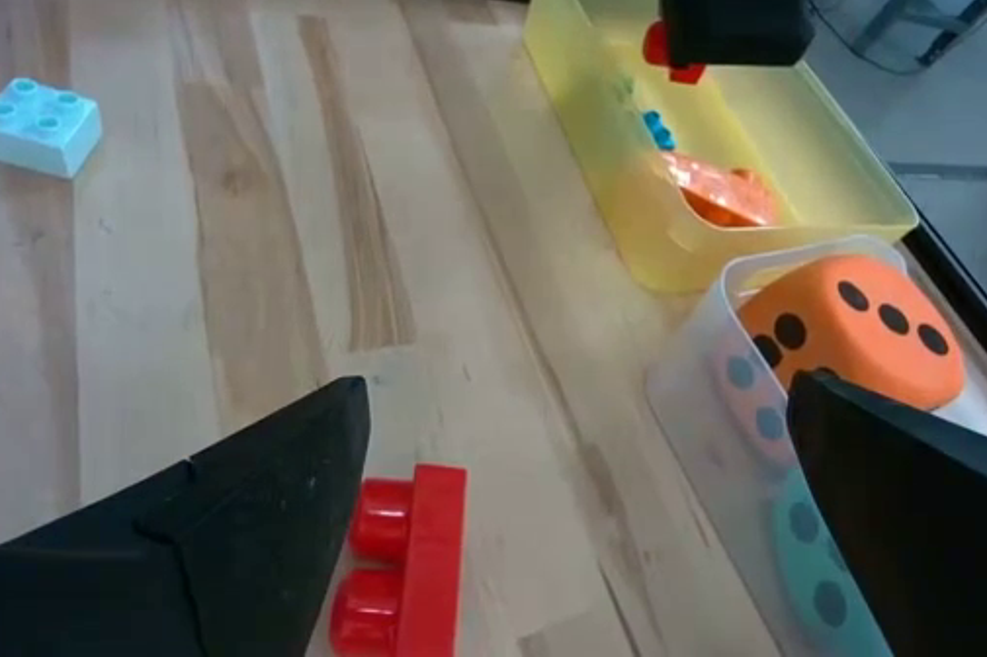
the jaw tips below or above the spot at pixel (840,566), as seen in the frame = above
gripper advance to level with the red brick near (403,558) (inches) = 2.8
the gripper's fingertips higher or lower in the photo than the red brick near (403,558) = higher
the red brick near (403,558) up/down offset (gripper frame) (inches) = 3.8 down
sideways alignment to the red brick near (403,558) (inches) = 2.1 left
